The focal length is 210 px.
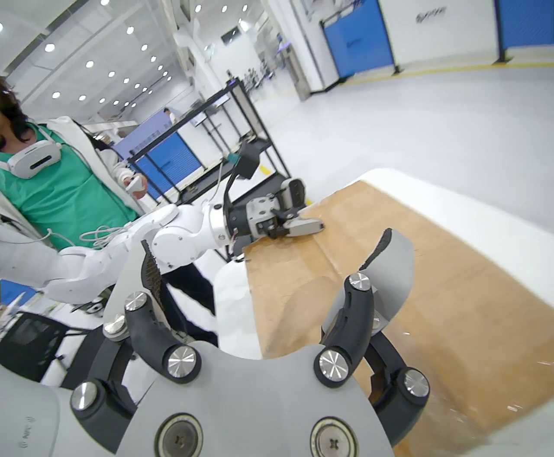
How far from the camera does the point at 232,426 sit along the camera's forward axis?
45 mm

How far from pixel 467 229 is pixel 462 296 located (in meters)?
0.267

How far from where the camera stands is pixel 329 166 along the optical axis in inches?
81.70

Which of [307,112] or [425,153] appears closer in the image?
[425,153]

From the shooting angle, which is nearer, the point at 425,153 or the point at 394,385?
the point at 394,385

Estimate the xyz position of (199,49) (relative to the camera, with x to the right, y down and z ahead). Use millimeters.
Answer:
(-1538, -4047, 4683)

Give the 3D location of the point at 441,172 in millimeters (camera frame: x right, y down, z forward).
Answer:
(1156, -319, 1278)

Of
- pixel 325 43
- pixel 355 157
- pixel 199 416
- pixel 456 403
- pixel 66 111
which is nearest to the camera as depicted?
pixel 199 416

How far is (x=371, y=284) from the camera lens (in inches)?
3.09

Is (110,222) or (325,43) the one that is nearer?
(110,222)

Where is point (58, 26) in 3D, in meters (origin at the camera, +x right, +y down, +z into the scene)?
(-3.240, -3.093, 2.840)

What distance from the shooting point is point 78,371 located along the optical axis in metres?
0.934

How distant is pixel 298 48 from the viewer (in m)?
3.794

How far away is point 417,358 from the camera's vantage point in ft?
0.495

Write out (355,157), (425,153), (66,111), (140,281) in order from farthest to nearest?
(66,111)
(355,157)
(425,153)
(140,281)

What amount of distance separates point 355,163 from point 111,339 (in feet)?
6.837

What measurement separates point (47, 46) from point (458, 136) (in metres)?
5.633

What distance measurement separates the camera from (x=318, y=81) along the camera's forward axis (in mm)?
4046

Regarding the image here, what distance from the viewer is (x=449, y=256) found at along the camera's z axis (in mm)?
188

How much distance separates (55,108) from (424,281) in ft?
20.751

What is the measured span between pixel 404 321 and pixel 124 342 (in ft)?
0.672

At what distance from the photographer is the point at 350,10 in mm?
2845

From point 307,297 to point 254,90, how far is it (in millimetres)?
5695
